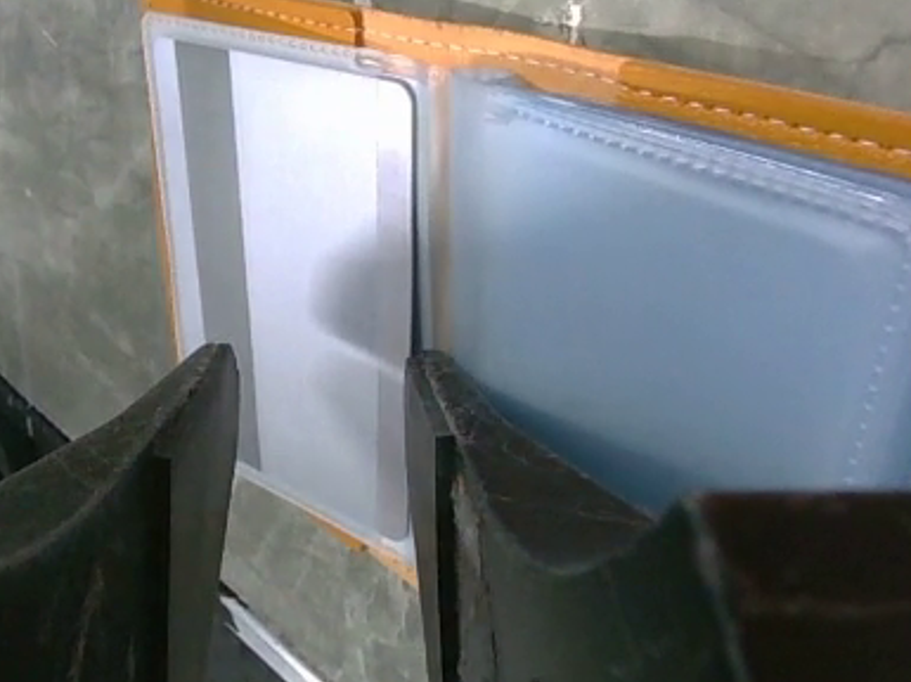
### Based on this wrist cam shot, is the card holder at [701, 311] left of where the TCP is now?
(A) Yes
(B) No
B

